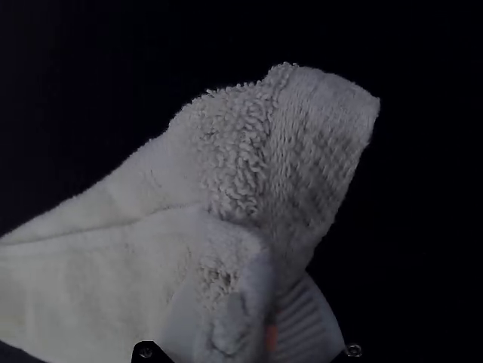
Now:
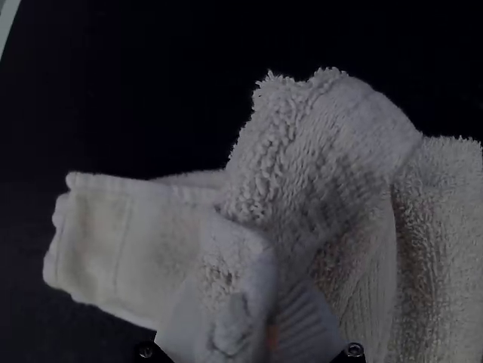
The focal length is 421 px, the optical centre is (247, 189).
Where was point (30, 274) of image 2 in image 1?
out of view
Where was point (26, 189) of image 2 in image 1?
out of view
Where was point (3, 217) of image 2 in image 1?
out of view
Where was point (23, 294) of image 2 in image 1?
out of view
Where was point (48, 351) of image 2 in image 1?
out of view
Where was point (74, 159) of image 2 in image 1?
out of view
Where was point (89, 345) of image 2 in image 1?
out of view
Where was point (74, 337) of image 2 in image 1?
out of view
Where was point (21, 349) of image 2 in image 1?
out of view
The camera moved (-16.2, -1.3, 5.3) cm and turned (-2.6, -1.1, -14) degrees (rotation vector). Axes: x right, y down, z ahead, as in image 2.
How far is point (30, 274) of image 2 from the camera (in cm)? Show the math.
In image 1: out of view, so can't triangulate
Estimated depth ~ 36.1 cm
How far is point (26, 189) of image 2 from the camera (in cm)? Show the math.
In image 1: out of view, so can't triangulate
Estimated depth ~ 38.2 cm
